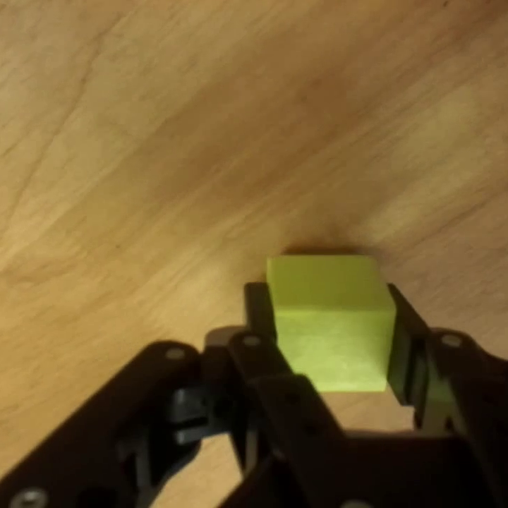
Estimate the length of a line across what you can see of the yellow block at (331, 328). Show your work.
Real span: about 4.3 cm
Opposite edges: (331, 255), (331, 392)
Span in pixels = 392 - 255 = 137 px
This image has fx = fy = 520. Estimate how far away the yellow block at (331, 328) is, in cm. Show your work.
Depth = focal length * real span / span in pixels = 520 * 4.3 / 137 = 16.3 cm
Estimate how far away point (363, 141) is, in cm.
16.3
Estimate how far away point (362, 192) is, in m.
0.17
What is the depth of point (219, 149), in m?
0.16
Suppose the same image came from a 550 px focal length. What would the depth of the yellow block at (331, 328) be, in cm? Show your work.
Depth = focal length * real span / span in pixels = 550 * 4.3 / 137 = 17.3 cm
